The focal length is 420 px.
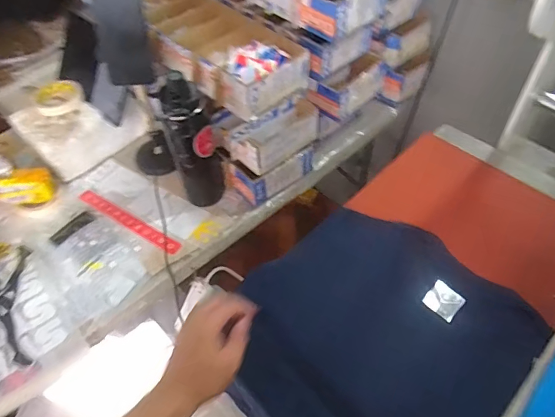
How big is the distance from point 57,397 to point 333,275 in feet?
2.698

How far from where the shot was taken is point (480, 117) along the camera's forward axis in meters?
1.016

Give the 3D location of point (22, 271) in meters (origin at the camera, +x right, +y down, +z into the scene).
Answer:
(-0.461, 0.114, 0.778)

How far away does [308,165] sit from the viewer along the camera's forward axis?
0.889 m

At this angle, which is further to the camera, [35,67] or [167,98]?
[35,67]

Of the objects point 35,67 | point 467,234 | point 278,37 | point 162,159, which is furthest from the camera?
point 35,67

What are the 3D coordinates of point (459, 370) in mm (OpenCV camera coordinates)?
(252, 224, 567)

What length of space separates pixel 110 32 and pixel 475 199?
640 mm

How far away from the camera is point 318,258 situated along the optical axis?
0.626m

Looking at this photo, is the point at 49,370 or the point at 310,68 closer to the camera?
the point at 49,370

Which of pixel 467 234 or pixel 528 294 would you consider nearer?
pixel 528 294

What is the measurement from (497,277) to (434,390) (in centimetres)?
18.2

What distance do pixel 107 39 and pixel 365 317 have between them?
0.602m

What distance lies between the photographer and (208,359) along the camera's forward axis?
0.431 m

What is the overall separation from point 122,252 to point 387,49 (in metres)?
0.720

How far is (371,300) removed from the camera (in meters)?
0.621

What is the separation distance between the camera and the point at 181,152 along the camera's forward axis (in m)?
0.737

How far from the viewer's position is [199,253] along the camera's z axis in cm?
79.8

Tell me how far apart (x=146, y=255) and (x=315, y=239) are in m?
0.349

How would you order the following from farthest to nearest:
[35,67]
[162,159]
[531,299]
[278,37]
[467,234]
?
[35,67] > [162,159] > [278,37] > [467,234] > [531,299]

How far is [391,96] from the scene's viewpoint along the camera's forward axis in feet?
3.285

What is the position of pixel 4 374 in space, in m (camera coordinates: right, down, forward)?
(-0.420, 0.255, 0.662)

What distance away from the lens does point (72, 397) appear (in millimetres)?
1058
